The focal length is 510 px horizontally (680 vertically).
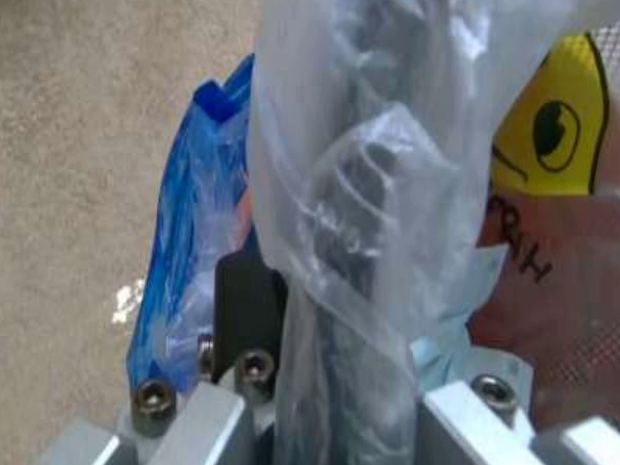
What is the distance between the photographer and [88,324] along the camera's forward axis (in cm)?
42.8

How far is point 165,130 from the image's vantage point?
0.504 m

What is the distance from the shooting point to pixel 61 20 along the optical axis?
0.473 metres

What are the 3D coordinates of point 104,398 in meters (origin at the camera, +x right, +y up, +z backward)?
(-0.179, -0.109, -0.422)

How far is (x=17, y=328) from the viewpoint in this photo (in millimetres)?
399

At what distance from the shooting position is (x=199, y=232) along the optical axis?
0.497 feet

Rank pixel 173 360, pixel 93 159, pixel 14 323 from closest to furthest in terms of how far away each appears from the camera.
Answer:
pixel 173 360 < pixel 14 323 < pixel 93 159

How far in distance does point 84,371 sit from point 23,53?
0.765ft

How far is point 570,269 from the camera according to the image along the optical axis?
20.3cm

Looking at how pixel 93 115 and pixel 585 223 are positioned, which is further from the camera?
pixel 93 115

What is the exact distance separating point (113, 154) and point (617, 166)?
40.8cm

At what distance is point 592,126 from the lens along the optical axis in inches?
7.58

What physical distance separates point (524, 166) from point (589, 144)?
0.068 feet

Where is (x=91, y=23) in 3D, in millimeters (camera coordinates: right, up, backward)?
(-220, 158, -488)

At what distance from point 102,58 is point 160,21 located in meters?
0.074

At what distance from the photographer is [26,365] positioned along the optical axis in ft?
1.301

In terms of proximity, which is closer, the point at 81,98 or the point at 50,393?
the point at 50,393

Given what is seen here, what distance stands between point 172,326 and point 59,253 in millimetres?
338

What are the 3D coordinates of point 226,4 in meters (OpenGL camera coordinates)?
(-0.096, 0.194, -0.574)

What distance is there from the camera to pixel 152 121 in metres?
0.499

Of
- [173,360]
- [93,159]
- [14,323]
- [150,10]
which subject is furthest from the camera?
[150,10]

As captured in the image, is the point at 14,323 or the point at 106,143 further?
the point at 106,143
